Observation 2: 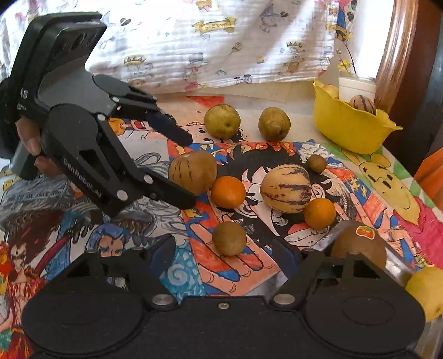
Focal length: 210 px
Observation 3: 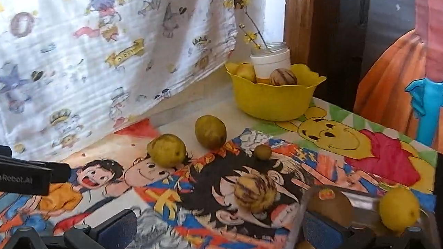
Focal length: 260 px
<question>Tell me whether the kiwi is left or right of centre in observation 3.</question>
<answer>Right</answer>
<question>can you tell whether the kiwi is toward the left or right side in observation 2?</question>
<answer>Right</answer>
